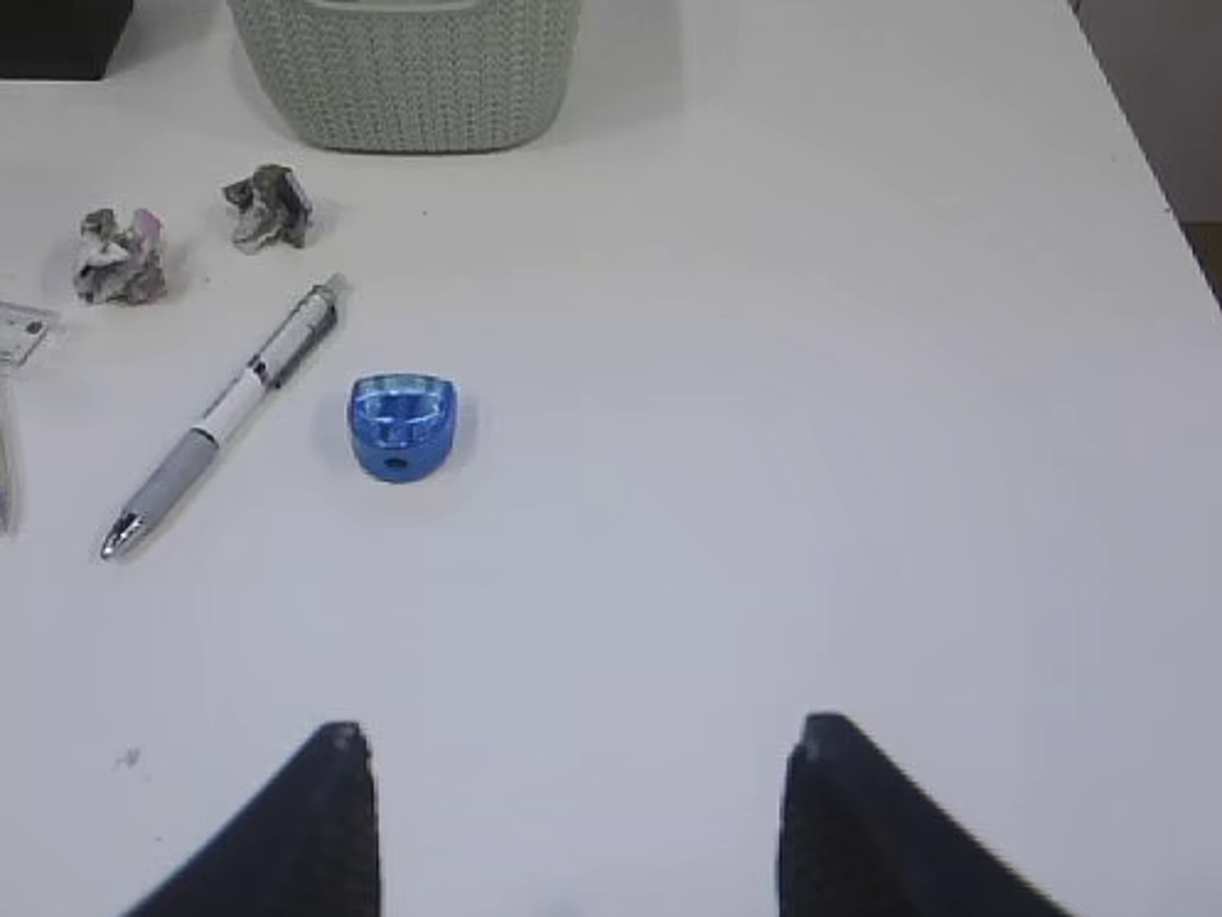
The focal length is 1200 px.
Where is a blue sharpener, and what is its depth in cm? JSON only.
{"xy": [402, 411], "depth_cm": 42.7}
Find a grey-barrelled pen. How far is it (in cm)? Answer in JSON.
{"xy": [315, 313], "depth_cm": 46.6}
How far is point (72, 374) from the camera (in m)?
0.454
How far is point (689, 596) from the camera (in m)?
0.395
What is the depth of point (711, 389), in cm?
45.3
